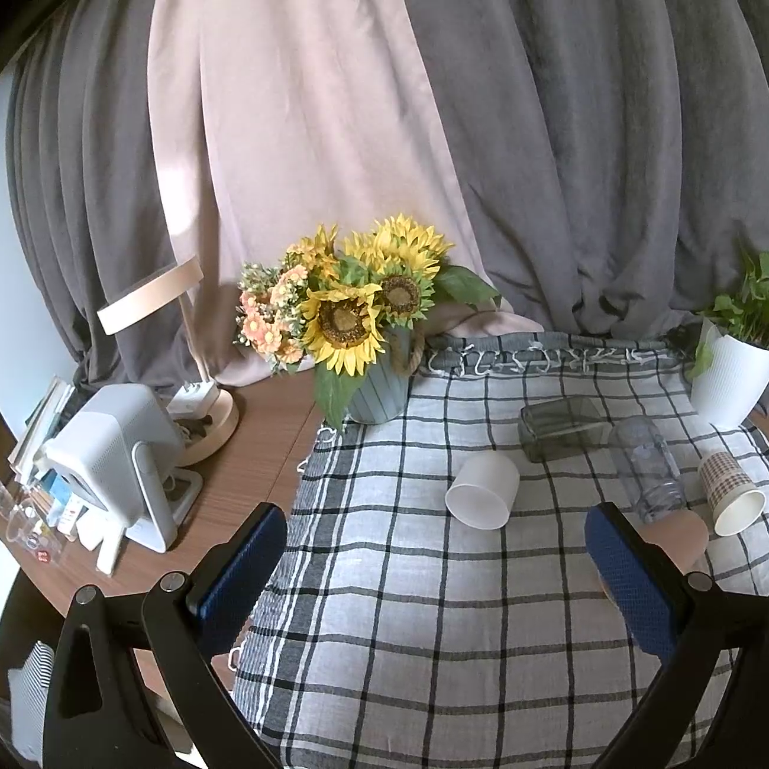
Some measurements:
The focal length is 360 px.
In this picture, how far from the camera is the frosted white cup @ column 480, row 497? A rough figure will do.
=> Approx. 0.35 m
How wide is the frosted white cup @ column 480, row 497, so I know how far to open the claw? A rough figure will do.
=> Approx. 0.06 m
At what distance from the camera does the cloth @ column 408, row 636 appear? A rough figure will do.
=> Approx. 0.28 m
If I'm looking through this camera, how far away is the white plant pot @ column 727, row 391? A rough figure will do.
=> Approx. 0.40 m
